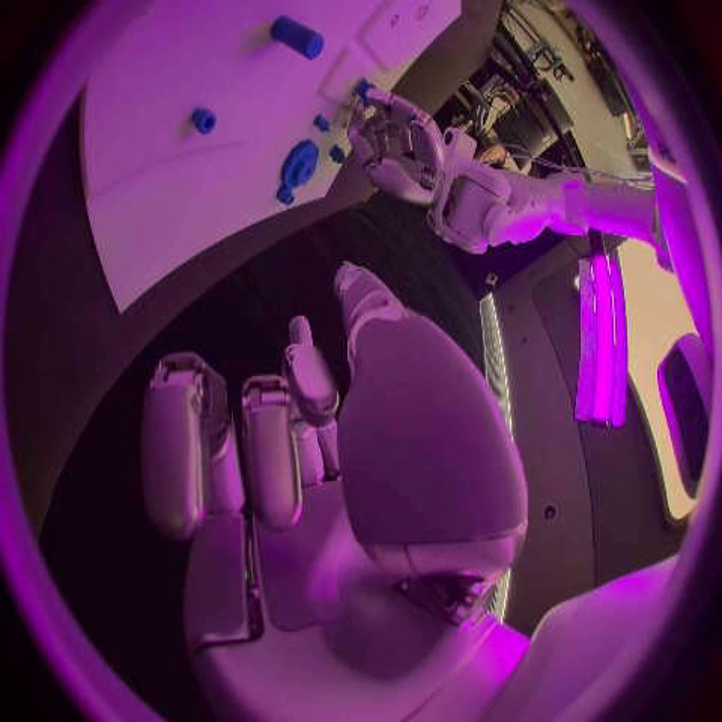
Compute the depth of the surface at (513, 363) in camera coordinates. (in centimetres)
165.1 centimeters
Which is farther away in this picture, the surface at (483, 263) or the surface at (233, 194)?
the surface at (483, 263)
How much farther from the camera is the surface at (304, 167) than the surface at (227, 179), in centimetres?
6.8 centimeters
